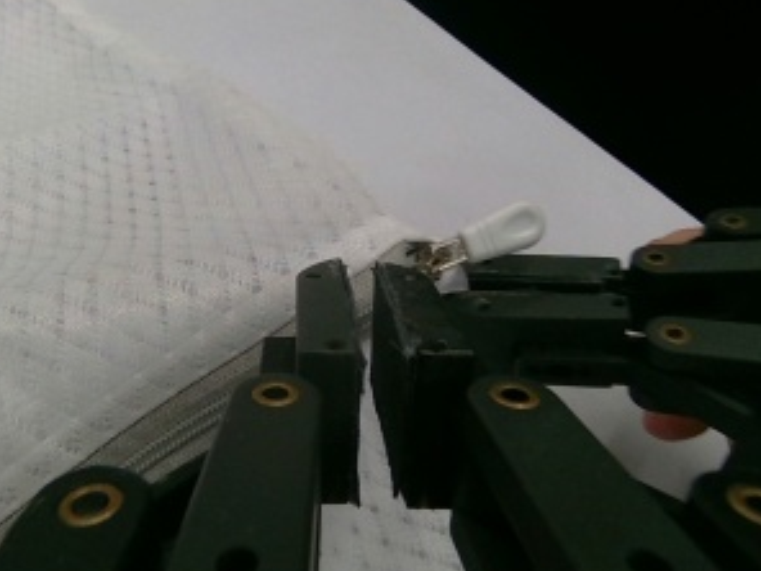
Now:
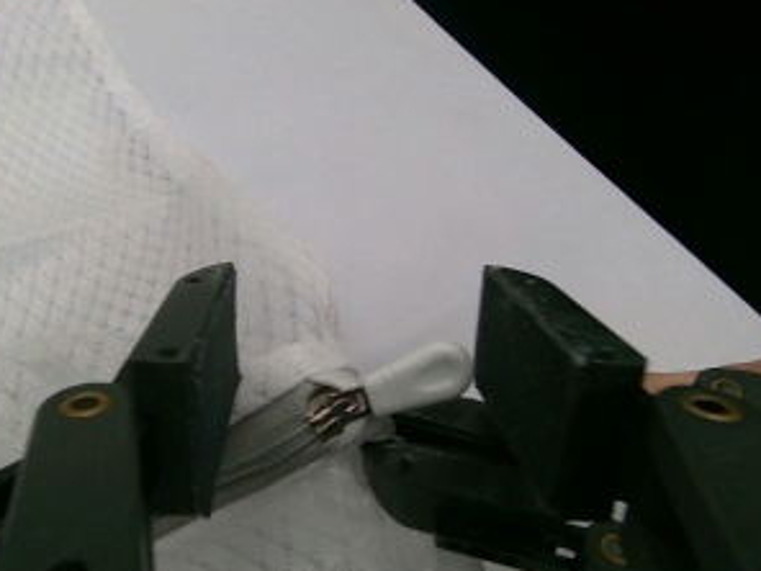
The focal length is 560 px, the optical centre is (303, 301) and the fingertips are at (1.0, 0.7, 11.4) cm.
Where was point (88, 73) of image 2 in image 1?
[40, 2]
